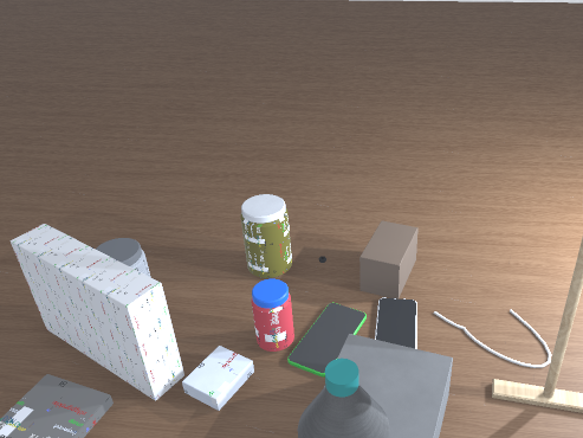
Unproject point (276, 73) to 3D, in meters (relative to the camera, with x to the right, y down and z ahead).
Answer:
(-0.054, -0.539, 2.106)

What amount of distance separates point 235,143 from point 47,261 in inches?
32.20

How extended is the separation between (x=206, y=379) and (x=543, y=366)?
52.6 centimetres

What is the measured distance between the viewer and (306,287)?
1.075 m

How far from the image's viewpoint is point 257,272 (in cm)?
109.9

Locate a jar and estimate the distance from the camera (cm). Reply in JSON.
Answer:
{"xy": [266, 236], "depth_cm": 104.4}

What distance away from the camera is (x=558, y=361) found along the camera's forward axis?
0.758 m

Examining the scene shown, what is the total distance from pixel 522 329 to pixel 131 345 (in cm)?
62.8

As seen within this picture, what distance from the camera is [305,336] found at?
3.133 ft

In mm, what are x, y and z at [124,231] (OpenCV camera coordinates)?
(-362, 27, 1282)

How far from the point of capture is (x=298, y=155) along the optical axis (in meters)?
1.536

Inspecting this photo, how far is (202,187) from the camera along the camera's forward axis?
1423 millimetres

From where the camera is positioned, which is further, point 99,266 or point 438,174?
point 438,174

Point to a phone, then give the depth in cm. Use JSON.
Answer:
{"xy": [325, 339], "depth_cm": 94.6}

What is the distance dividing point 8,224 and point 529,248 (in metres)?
1.143

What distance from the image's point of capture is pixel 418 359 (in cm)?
79.4

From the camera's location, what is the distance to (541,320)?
948 millimetres

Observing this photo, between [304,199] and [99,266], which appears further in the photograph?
[304,199]
